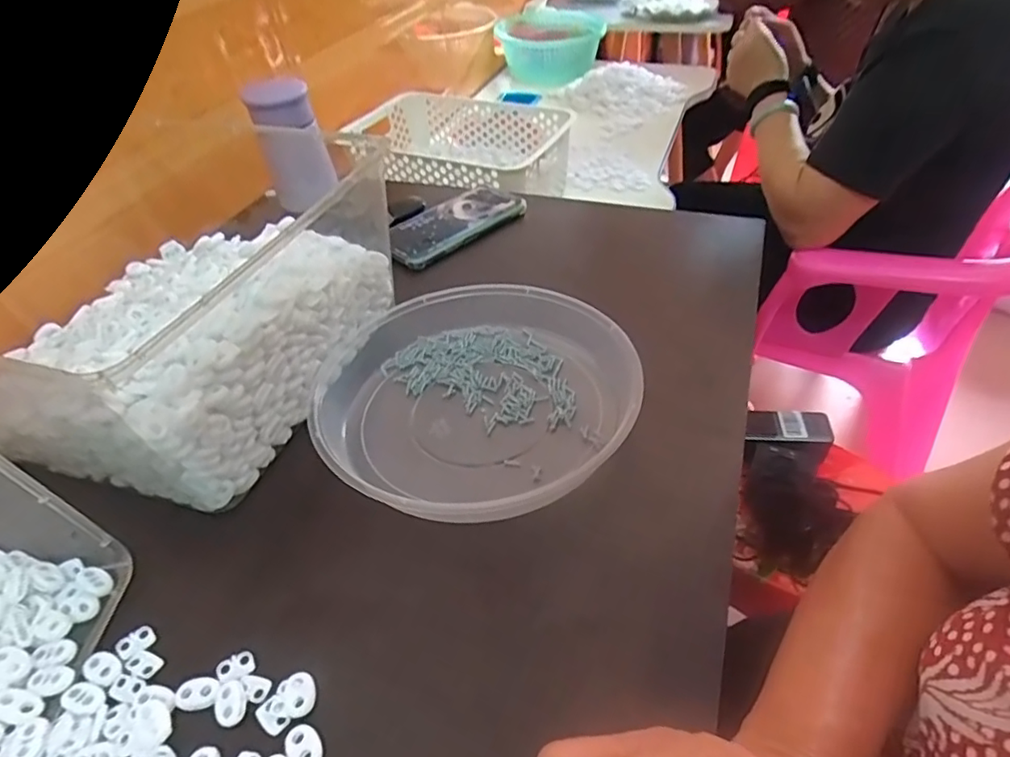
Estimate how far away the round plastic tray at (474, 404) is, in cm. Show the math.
Endpoints: (311, 400), (643, 400)
Actual span ≈ 25.4 cm
Apparent span = 643 − 311 = 332 px
Focal length ≈ 580 px
Distance from the camera = focal length × actual span ÷ apparent span = 580 × 25.4 ÷ 332 = 44.4 cm
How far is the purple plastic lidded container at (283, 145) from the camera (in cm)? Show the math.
Endpoints: (257, 80), (305, 211)
Actual span ≈ 16.0 cm
Apparent span = √((305 − 257)² + (211 − 80)²) = 140 px
Distance from the camera = focal length × actual span ÷ apparent span = 580 × 16.0 ÷ 140 = 66.3 cm
